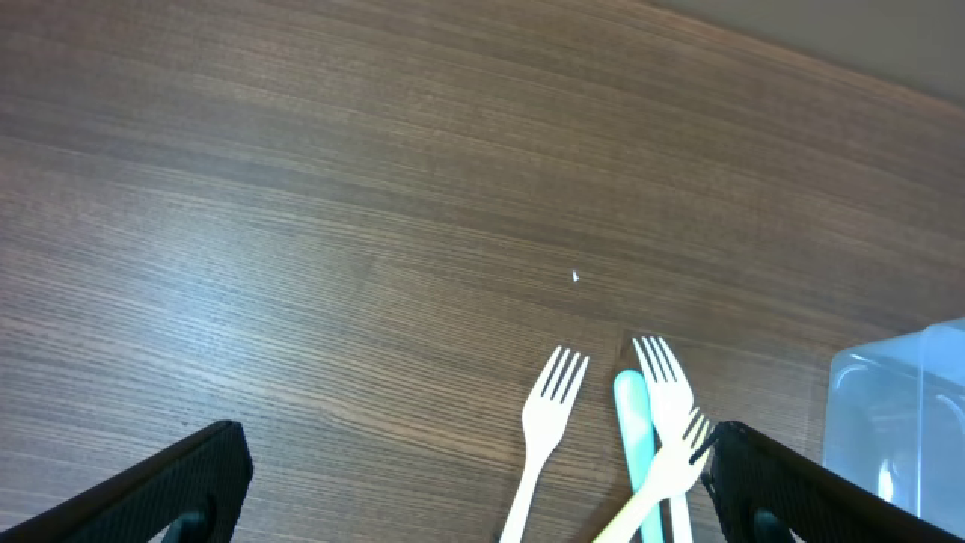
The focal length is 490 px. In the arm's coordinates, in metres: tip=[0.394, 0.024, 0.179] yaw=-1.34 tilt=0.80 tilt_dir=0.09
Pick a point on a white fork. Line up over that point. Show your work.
White fork: at (546, 423)
Spot straight below the gripper: (432, 444)
Error right in the image ≈ 0.065 m
Error up in the image ≈ 0.011 m
Image right, in the arm's axes = (cos(yaw), sin(yaw)) = (cos(-1.34), sin(-1.34)) = (0.229, -0.973)
Image up, in the arm's axes = (-sin(yaw), cos(yaw)) = (0.973, 0.229)
Move = error right × image right + error up × image up = 0.065 × (0.229, -0.973) + 0.011 × (0.973, 0.229) = (0.026, -0.061) m
New position = tip + move = (0.394, 0.024) + (0.026, -0.061) = (0.420, -0.037) m
Length of the move = √(0.026² + (-0.061)²) = 0.066 m
Already lined up (within 0.02 m)? 0.066 ≥ 0.02, so no
